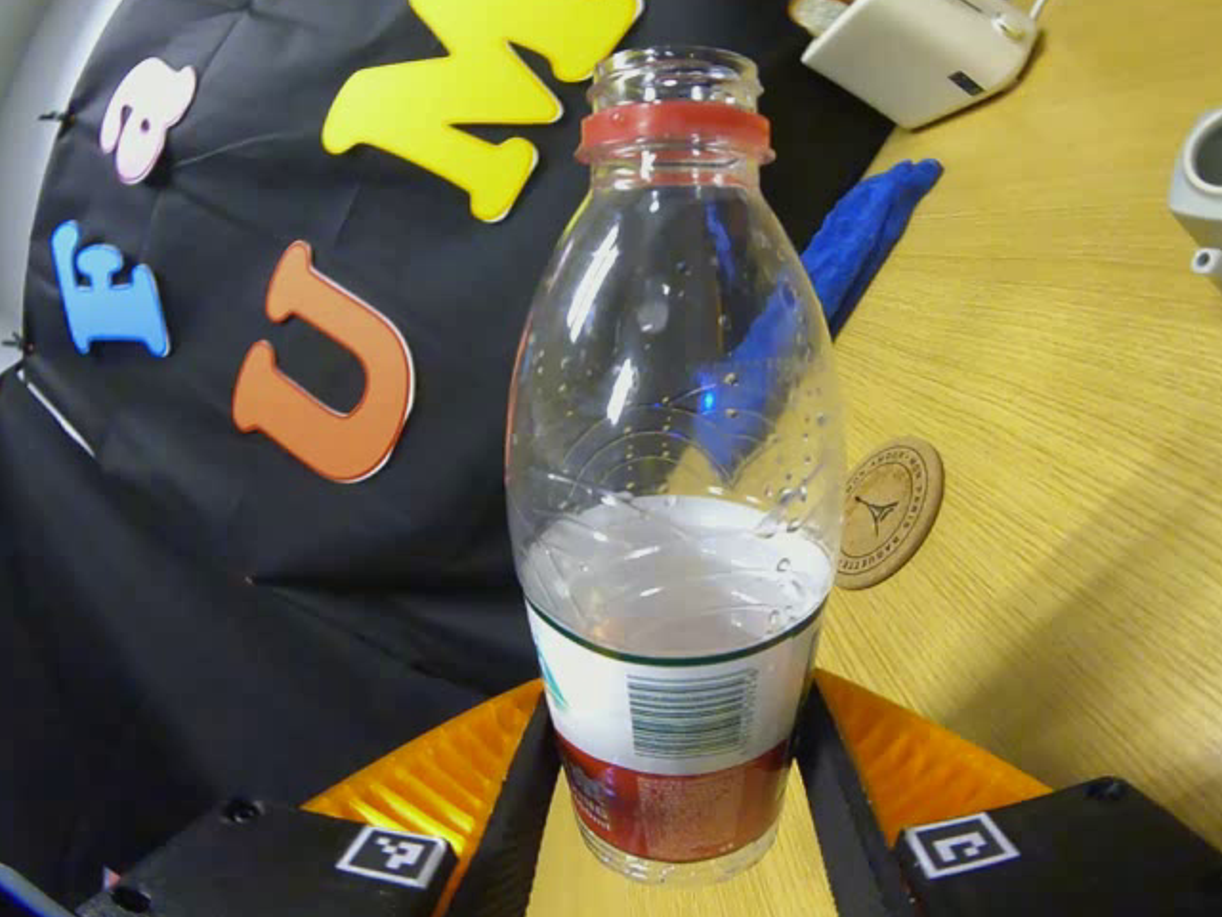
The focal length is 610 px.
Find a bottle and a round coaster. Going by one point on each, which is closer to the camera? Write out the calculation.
Bottle: pixel (673, 392), depth ≈ 8.8 cm
Round coaster: pixel (892, 482), depth ≈ 32.7 cm
Compare the depths: 8.8 < 32.7
Answer: bottle
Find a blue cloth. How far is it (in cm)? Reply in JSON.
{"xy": [860, 234], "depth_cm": 50.8}
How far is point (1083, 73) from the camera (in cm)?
31.5
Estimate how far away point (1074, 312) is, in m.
0.257
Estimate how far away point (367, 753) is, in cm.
61.8
